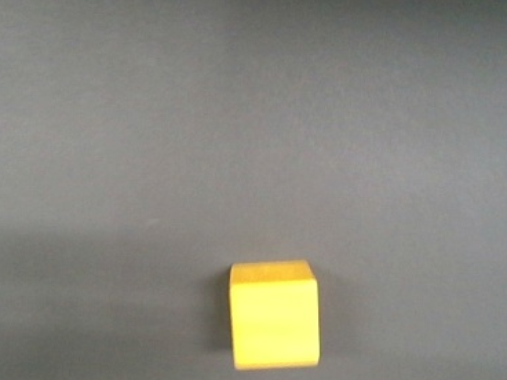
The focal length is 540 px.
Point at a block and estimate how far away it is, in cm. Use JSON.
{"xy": [274, 295], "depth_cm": 30.1}
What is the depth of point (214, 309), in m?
0.35
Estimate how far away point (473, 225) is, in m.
0.34
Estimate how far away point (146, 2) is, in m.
0.32
